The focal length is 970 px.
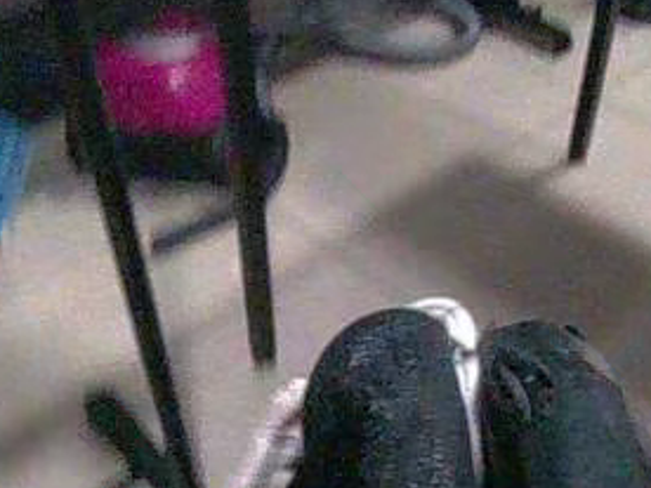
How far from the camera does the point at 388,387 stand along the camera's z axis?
7.4 centimetres

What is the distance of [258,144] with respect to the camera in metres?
0.946

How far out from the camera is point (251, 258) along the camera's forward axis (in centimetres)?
104.6

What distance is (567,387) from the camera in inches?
2.93

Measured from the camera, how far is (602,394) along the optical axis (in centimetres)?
7.5

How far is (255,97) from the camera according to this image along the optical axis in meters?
0.917
